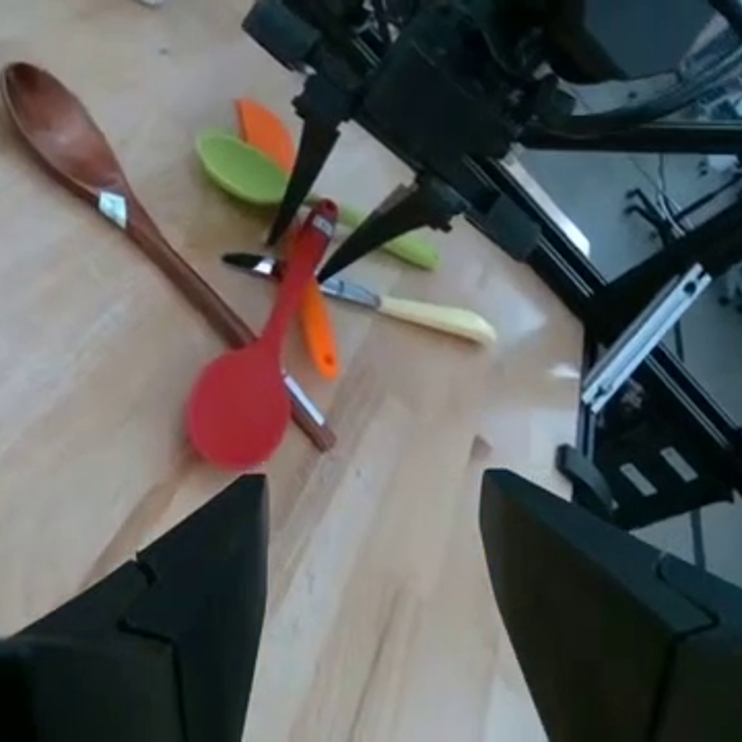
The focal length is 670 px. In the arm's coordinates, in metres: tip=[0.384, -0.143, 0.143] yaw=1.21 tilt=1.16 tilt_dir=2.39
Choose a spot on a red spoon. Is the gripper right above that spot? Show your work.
Red spoon: at (242, 398)
Where the gripper would land: (34, 664)
Gap right in the picture ~ 0.054 m
Gap up in the picture ~ 0.114 m
Picture right, in the arm's axes = (cos(yaw), sin(yaw)) = (cos(1.21), sin(1.21)) = (0.353, 0.936)
Picture up, in the arm's axes = (-sin(yaw), cos(yaw)) = (-0.936, 0.353)
Move = gap right * picture right + gap up * picture up = 0.054 * (0.353, 0.936) + 0.114 * (-0.936, 0.353) = (-0.088, 0.091) m
Goal = tip + move = (0.384, -0.143) + (-0.088, 0.091) = (0.296, -0.052) m
Distance to move = sqrt((-0.088)**2 + 0.091**2) = 0.127 m
Lined up (within 0.02 m)? 0.127 >= 0.02, so no
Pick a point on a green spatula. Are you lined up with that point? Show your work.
Green spatula: at (242, 167)
Where the gripper would land: (34, 664)
Gap right in the picture ~ 0.042 m
Gap up in the picture ~ 0.266 m
Picture right, in the arm's axes = (cos(yaw), sin(yaw)) = (cos(1.21), sin(1.21)) = (0.353, 0.936)
Picture up, in the arm's axes = (-sin(yaw), cos(yaw)) = (-0.936, 0.353)
Move = gap right * picture right + gap up * picture up = 0.042 * (0.353, 0.936) + 0.266 * (-0.936, 0.353) = (-0.234, 0.133) m
Goal = tip + move = (0.384, -0.143) + (-0.234, 0.133) = (0.150, -0.010) m
Distance to move = sqrt((-0.234)**2 + 0.133**2) = 0.269 m
Lined up (within 0.02 m)? 0.269 >= 0.02, so no
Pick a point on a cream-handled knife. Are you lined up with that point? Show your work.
Cream-handled knife: at (456, 320)
Where the gripper would land: (34, 664)
Gap right in the picture ~ 0.212 m
Gap up in the picture ~ 0.248 m
Picture right, in the arm's axes = (cos(yaw), sin(yaw)) = (cos(1.21), sin(1.21)) = (0.353, 0.936)
Picture up, in the arm's axes = (-sin(yaw), cos(yaw)) = (-0.936, 0.353)
Move = gap right * picture right + gap up * picture up = 0.212 * (0.353, 0.936) + 0.248 * (-0.936, 0.353) = (-0.157, 0.286) m
Goal = tip + move = (0.384, -0.143) + (-0.157, 0.286) = (0.227, 0.143) m
Distance to move = sqrt((-0.157)**2 + 0.286**2) = 0.326 m
Lined up (within 0.02 m)? 0.326 >= 0.02, so no
